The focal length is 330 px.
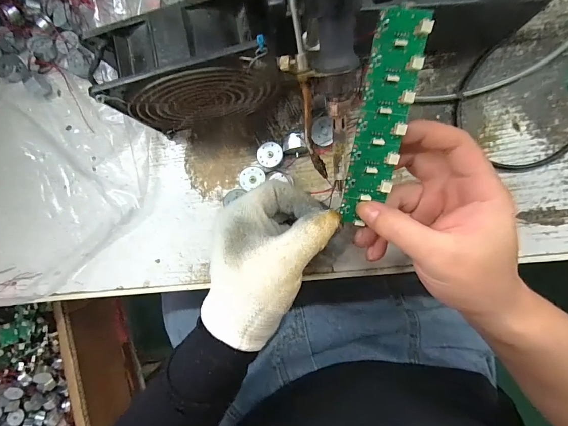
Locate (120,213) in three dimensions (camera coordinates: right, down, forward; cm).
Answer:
(-16.0, 0.0, 30.8)

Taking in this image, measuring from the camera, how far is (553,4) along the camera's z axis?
29.4 centimetres

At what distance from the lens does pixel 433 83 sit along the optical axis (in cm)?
30.2

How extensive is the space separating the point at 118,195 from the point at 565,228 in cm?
38.4

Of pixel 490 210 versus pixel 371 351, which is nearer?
pixel 490 210

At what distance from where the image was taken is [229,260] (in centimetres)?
22.5

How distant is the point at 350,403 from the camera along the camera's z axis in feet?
1.20

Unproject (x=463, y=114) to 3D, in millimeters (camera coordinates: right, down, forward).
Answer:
(151, -84, 300)

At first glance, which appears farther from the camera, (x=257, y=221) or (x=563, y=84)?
(x=563, y=84)

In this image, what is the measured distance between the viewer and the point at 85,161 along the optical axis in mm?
316

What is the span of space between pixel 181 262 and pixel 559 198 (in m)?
0.33

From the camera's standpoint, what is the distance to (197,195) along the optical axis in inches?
12.34

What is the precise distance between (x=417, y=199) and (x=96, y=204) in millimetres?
289

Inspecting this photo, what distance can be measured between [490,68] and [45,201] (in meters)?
0.43

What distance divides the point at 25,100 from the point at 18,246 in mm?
152

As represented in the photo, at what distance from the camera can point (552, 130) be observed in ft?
0.97

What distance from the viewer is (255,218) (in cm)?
23.6

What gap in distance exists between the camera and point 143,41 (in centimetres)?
19.9

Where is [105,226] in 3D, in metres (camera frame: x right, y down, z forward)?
(-0.176, 0.013, 0.311)

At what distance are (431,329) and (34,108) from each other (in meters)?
0.49

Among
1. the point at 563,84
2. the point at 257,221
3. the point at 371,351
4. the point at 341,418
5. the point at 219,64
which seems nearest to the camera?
the point at 219,64

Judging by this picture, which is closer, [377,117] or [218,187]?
[377,117]

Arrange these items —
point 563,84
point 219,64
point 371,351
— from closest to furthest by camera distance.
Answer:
point 219,64 < point 563,84 < point 371,351
